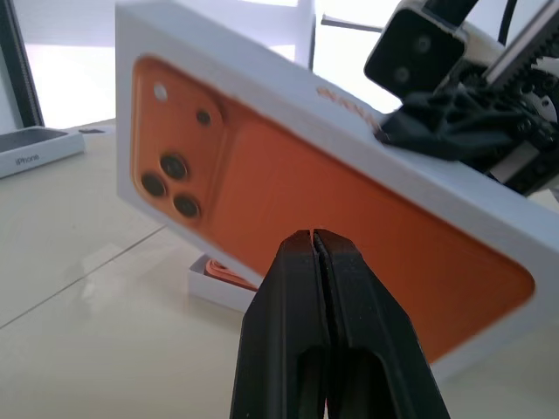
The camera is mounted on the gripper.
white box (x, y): <209, 286>
